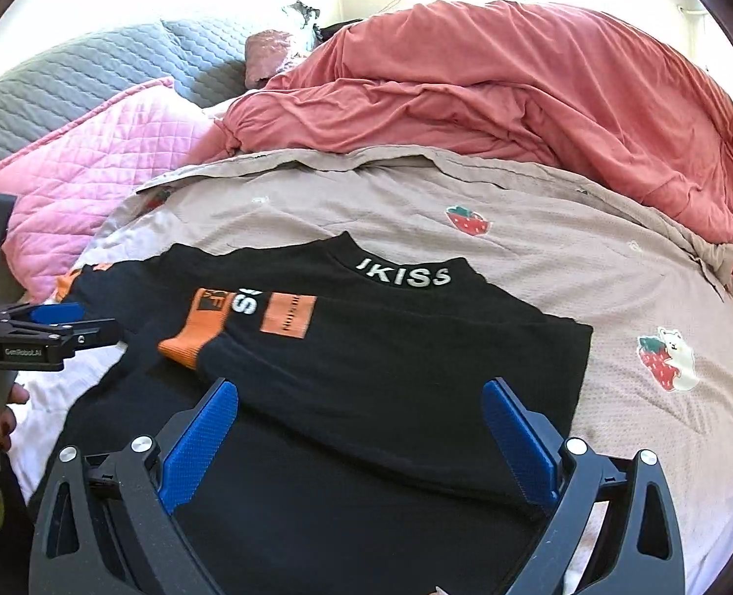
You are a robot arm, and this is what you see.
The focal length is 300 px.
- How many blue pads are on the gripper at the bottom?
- There are two blue pads on it.
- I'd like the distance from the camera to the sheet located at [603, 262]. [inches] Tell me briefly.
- 11.7 inches or so.
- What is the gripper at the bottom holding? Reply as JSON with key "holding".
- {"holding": null}
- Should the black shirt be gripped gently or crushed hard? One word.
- Gently
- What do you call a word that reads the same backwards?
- A palindrome
